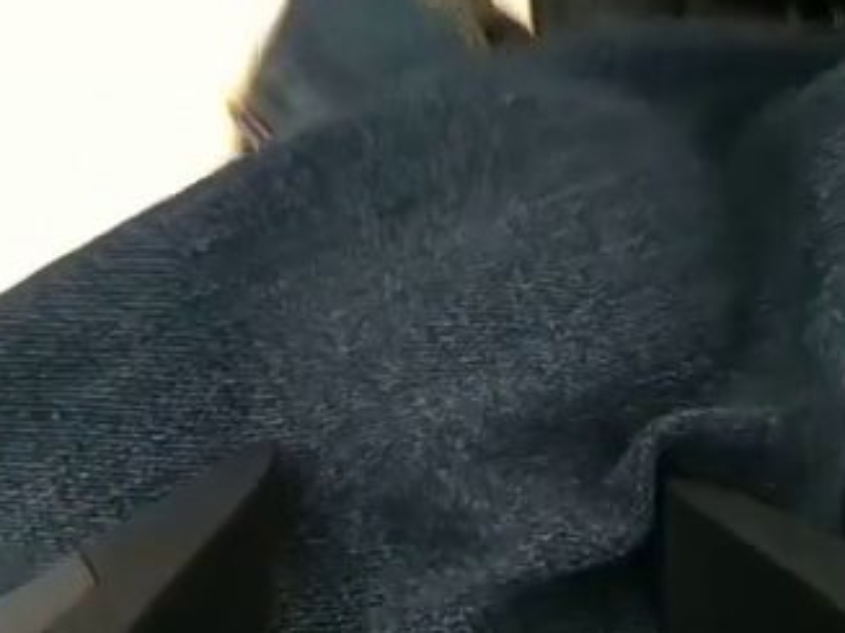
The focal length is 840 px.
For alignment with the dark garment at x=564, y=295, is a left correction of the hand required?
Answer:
No
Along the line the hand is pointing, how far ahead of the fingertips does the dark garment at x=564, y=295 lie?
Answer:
Roughly 2.3cm
